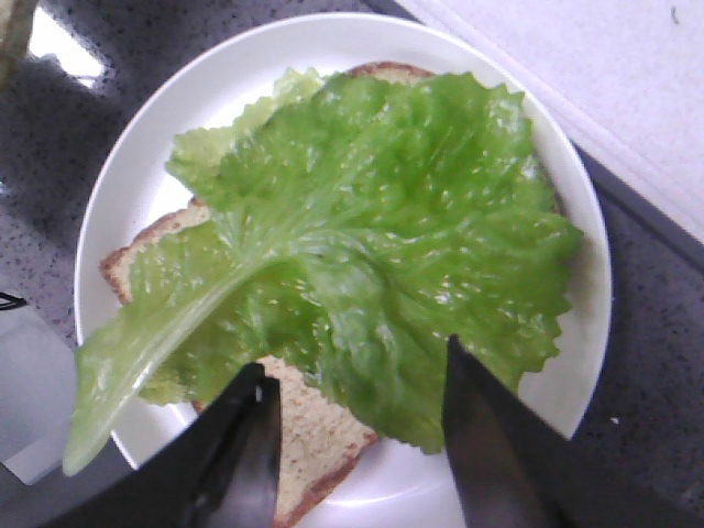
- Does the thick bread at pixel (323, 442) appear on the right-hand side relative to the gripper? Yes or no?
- no
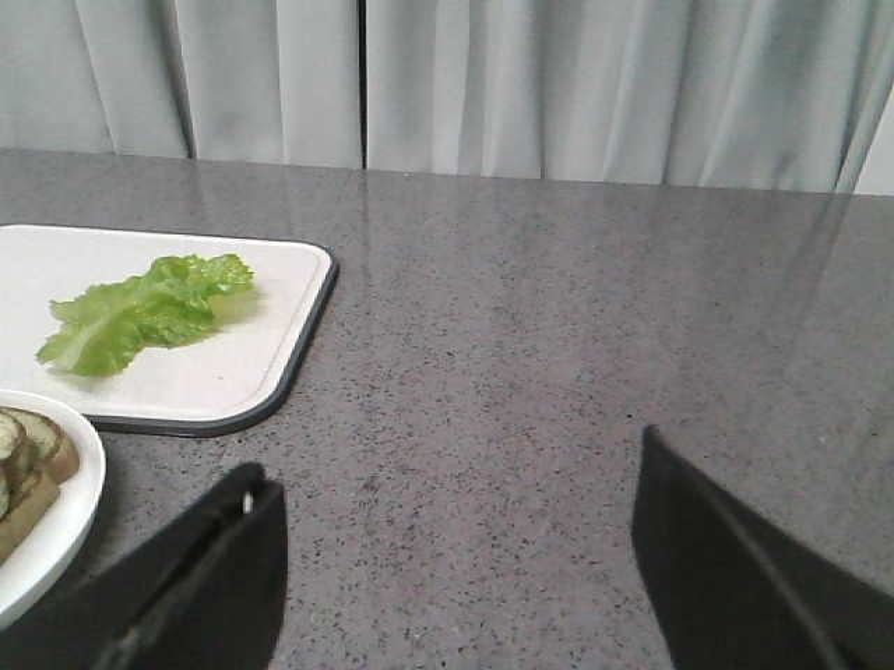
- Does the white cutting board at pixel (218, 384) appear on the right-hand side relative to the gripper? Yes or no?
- no
